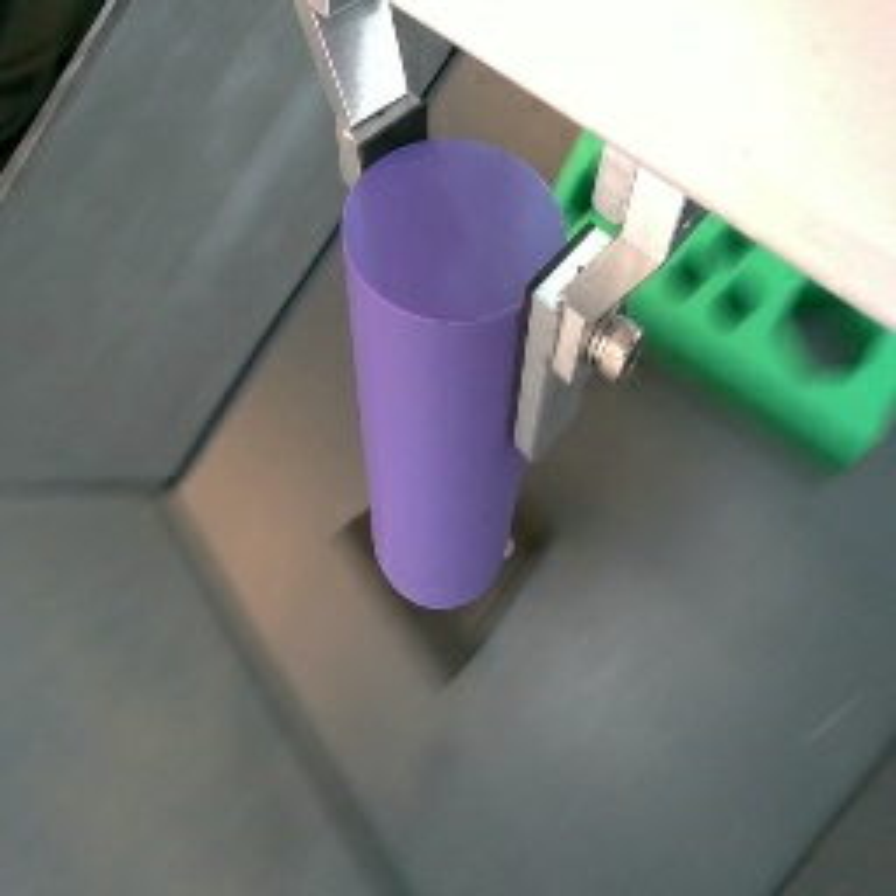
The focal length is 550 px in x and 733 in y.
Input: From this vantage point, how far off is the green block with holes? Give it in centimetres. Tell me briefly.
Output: Somewhere near 37.2cm.
